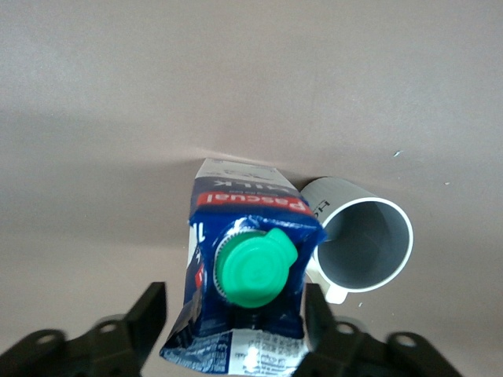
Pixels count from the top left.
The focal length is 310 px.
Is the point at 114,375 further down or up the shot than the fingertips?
down
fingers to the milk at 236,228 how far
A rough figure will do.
~5 cm
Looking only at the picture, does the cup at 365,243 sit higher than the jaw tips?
yes
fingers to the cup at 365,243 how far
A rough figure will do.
~17 cm
